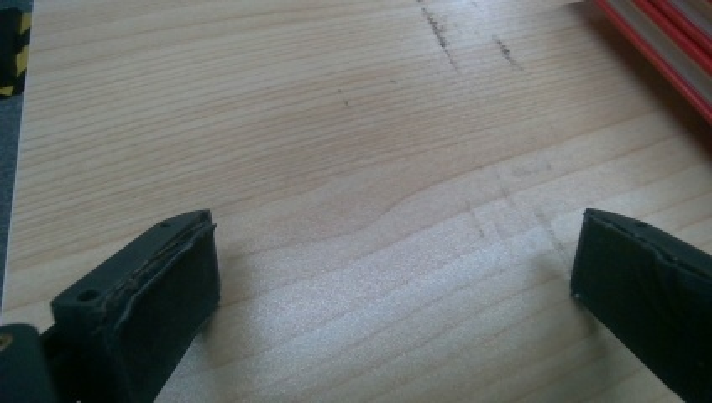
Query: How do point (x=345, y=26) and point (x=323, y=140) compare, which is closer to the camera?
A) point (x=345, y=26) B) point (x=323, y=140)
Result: B)
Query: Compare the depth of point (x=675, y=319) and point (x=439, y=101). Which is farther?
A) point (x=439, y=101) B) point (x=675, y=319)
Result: A)
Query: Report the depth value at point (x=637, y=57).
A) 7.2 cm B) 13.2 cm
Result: B)
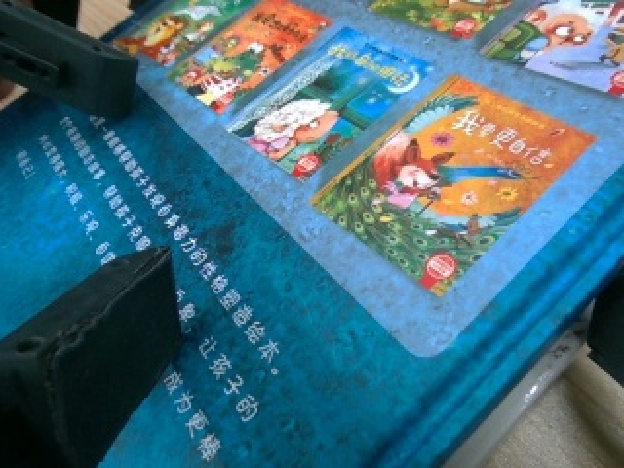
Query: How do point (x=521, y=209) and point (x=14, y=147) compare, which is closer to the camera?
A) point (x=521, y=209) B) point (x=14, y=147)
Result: A)
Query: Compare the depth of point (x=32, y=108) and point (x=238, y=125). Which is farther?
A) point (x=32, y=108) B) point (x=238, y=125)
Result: A)
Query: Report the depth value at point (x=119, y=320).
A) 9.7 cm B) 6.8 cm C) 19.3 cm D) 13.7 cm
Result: B)
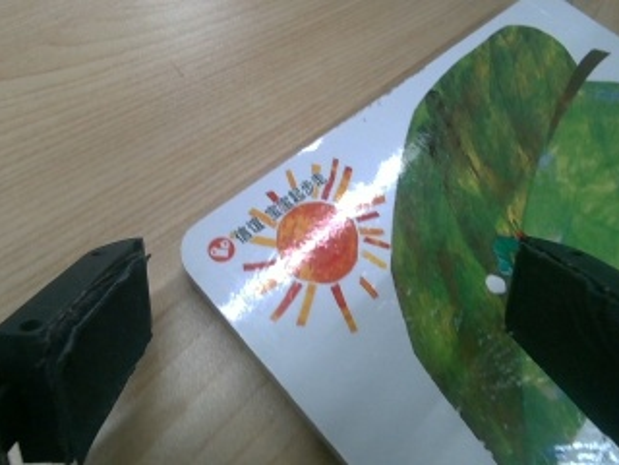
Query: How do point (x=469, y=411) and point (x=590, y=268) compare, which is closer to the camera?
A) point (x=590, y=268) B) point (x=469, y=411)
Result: A)
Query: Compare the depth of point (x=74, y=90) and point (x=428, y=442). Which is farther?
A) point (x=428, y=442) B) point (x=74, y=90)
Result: B)
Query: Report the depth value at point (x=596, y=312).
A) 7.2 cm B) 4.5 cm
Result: A)
